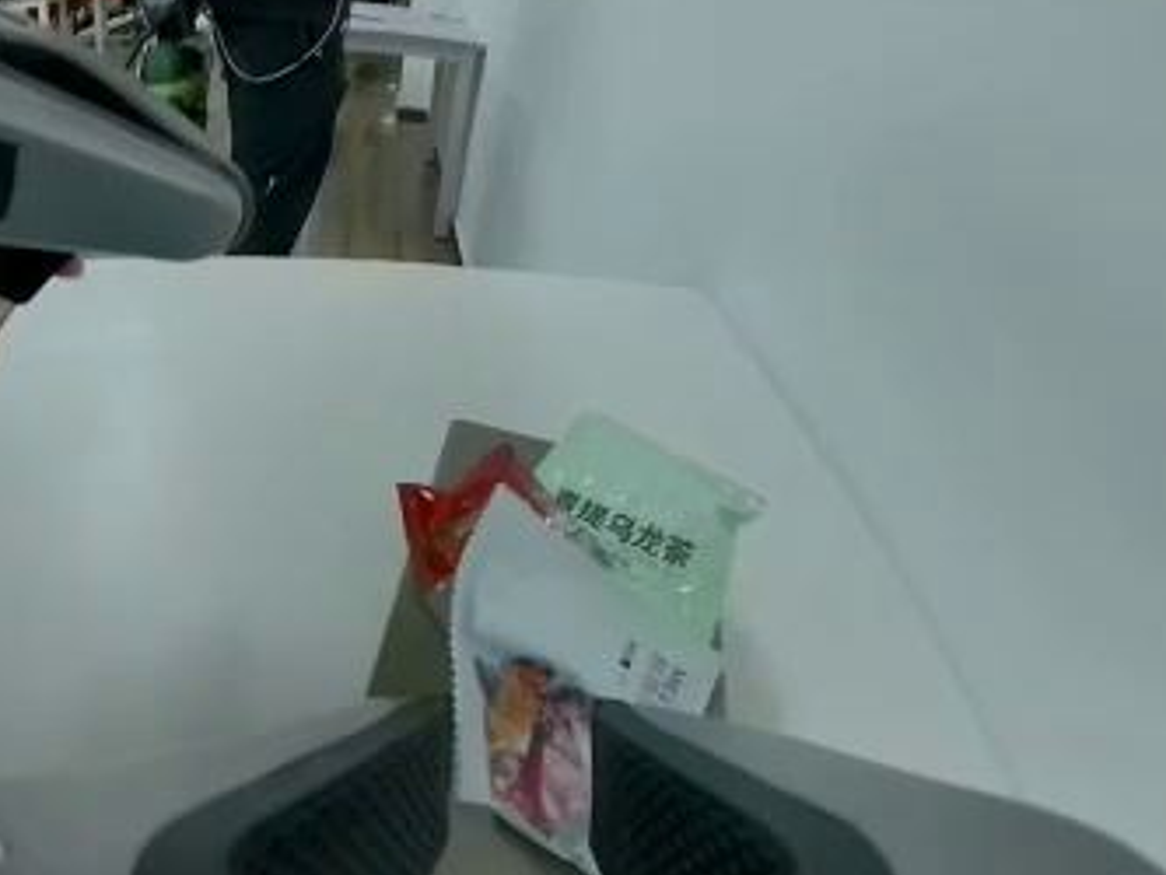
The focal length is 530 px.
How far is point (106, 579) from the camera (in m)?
0.203
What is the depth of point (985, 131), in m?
0.239
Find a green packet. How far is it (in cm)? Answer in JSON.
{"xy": [646, 533], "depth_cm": 19.9}
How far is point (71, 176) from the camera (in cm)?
8.4
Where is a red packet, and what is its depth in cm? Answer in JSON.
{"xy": [453, 512], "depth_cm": 18.3}
